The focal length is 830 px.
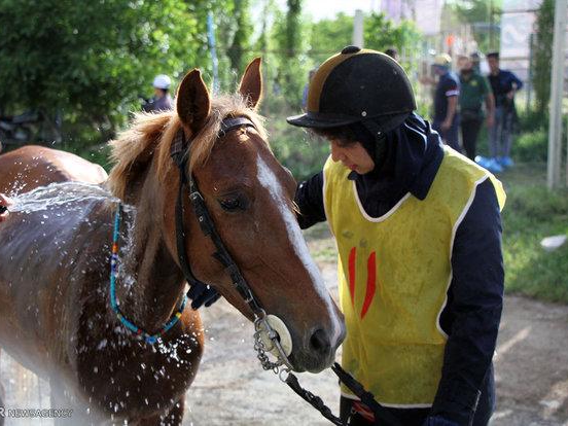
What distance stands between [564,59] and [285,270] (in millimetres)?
9657

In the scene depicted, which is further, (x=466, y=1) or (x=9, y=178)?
(x=466, y=1)

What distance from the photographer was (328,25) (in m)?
32.1

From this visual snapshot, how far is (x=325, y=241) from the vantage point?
364 inches

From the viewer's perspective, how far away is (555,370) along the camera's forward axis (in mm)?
5506

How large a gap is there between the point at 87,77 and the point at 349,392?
1030 centimetres

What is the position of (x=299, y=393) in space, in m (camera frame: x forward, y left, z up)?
(2.68, -0.05, -0.58)

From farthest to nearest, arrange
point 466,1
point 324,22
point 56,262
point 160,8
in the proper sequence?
point 466,1 → point 324,22 → point 160,8 → point 56,262

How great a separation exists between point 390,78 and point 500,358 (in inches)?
155

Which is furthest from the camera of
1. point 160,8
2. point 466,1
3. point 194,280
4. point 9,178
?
point 466,1

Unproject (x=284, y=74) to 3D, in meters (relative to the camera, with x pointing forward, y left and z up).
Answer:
(14.86, -0.01, 2.48)

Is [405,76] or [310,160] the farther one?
[310,160]

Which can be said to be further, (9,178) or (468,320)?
(9,178)

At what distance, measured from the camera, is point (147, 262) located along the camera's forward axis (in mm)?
2946

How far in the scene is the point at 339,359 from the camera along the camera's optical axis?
18.8 feet

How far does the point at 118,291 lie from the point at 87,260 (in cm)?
23

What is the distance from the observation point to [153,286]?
297cm

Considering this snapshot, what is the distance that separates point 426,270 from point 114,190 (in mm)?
1220

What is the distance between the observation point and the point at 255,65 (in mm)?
3034

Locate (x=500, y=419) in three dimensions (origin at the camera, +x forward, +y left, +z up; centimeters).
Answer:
(472, -123, -117)

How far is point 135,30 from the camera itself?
482 inches

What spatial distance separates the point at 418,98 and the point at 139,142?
1261 centimetres

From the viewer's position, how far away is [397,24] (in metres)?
16.2
